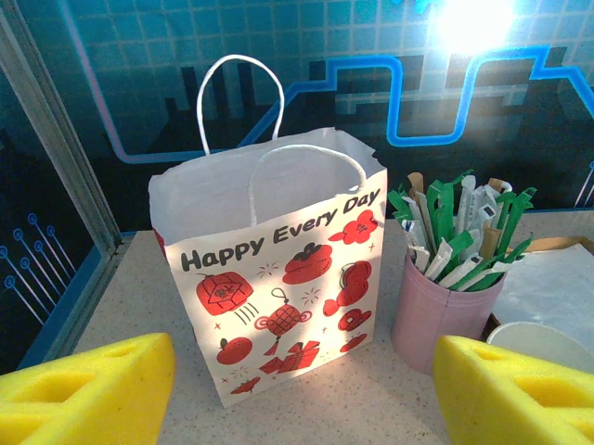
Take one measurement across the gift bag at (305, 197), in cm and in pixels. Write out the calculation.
True size ≈ 20.1 cm
Opposite edges: (166, 256), (382, 166)
Apparent size = sqrt((382 - 166)^2 + (256 - 166)^2) = 234 px
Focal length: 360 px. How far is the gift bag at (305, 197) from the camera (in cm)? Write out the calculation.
Distance from the camera = focal length * true size / apparent size = 360 * 20.1 / 234 = 30.9 cm
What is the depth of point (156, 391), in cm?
8.4
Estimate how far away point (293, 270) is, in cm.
34.5
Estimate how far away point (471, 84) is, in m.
0.570
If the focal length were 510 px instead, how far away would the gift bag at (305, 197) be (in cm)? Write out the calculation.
Distance from the camera = focal length * true size / apparent size = 510 * 20.1 / 234 = 43.8 cm
